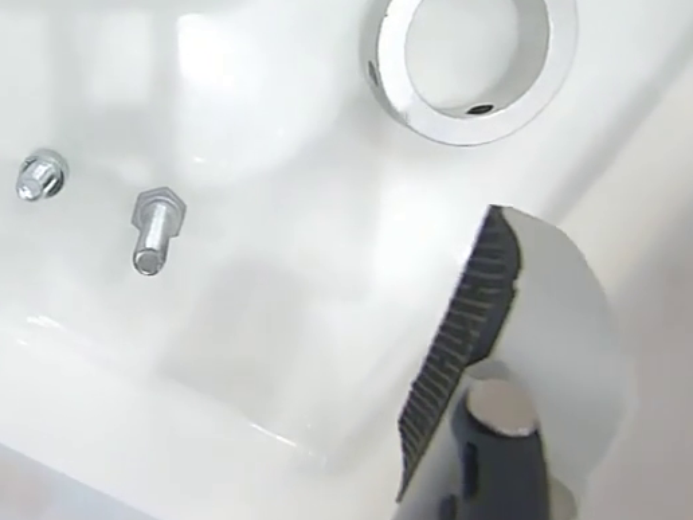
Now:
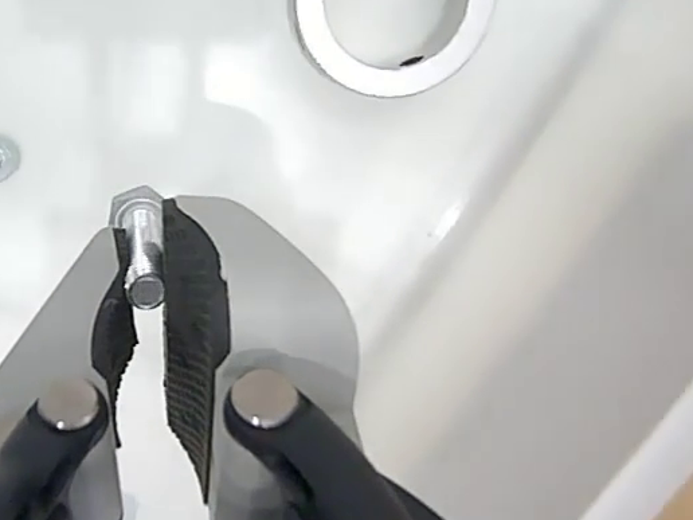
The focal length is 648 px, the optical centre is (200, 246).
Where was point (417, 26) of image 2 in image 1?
[486, 74]
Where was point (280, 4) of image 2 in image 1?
[352, 39]
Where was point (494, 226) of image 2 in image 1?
hidden
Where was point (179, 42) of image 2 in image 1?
[246, 67]
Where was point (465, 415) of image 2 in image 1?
hidden
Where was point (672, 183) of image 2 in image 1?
out of view
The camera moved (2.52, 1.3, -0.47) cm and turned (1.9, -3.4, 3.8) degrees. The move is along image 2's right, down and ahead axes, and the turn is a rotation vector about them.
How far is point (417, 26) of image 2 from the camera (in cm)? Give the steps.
In image 1: (486, 74)
Lens distortion: too large to triangulate
Estimated depth ≈ 17.2 cm
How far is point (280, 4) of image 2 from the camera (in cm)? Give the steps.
In image 1: (352, 39)
Lens distortion: small
Without the rotation = (352, 39) rotated by (-1.9, 3.4, -3.8) degrees = (378, 49)
Shift in x = 378 − 280 = 98 px
Pixels from centre = 378 − 200 = 178 px
Depth = (focal length × move right − pixels from centre × move ahead) ÷ shift = (648 × 2.52 − 178 × (-0.47)) ÷ 98 = (1632.96 − (-83.66)) ÷ 98 = 1716.62 ÷ 98 = 17.5 cm
